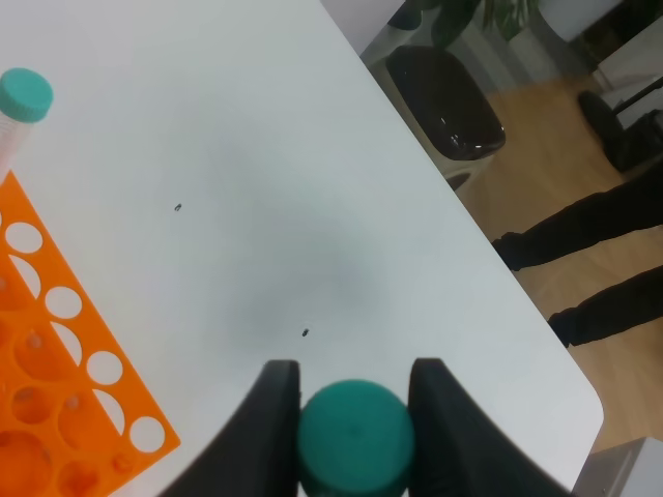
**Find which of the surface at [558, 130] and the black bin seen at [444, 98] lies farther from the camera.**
the surface at [558, 130]

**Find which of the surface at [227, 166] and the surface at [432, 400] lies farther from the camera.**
the surface at [227, 166]

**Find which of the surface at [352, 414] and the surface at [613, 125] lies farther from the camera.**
the surface at [613, 125]

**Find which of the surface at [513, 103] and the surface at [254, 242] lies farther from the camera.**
the surface at [513, 103]

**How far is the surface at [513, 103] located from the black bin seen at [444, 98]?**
1691 mm

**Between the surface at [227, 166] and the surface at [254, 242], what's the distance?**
69 mm

